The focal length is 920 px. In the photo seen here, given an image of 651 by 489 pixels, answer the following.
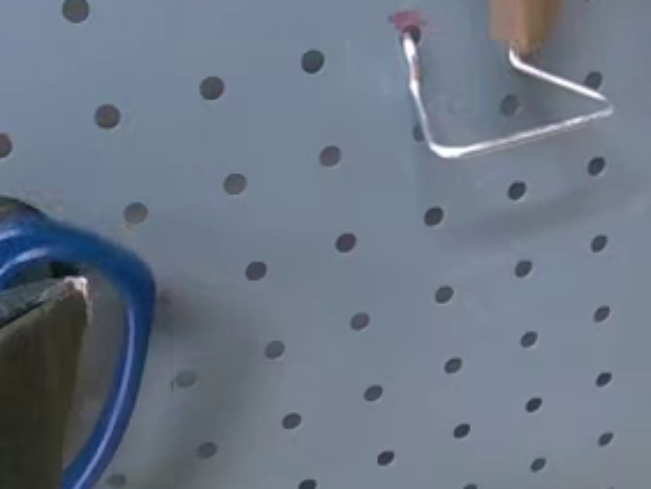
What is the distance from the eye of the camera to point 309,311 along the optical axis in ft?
0.85

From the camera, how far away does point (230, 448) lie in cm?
26.9

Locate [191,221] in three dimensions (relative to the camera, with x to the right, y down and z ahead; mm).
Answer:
(-35, -6, 235)

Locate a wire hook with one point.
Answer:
(480, 147)

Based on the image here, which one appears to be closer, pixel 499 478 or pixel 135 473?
pixel 135 473

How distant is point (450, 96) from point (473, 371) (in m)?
0.09

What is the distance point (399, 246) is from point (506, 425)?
0.08 metres

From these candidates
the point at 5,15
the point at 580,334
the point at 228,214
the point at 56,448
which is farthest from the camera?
the point at 580,334

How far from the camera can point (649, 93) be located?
10.49 inches

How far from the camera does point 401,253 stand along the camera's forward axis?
261 mm

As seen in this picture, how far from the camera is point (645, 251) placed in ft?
0.95

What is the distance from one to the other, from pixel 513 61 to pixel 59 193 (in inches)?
4.85

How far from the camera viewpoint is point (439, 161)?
252 mm

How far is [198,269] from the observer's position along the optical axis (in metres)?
0.24

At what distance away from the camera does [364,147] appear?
0.24m

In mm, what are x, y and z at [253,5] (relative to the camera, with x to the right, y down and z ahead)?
(-17, -57, 219)

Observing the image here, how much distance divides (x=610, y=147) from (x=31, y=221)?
6.52 inches

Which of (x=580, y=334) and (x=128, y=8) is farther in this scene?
(x=580, y=334)
